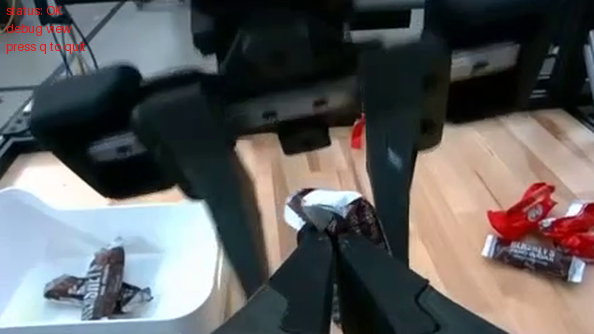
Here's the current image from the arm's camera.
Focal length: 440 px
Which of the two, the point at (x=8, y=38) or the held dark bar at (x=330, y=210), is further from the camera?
point at (x=8, y=38)
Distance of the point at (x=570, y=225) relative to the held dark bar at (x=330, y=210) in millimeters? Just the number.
355
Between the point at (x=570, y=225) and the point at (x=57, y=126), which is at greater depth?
point at (x=570, y=225)
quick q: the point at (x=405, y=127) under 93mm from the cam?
No.
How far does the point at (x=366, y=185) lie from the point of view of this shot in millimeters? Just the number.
475
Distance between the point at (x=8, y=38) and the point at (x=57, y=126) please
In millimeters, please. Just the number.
4254
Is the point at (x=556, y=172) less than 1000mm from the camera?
Yes.
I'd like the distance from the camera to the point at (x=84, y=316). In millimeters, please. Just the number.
325
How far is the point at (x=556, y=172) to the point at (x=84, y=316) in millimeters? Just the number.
484
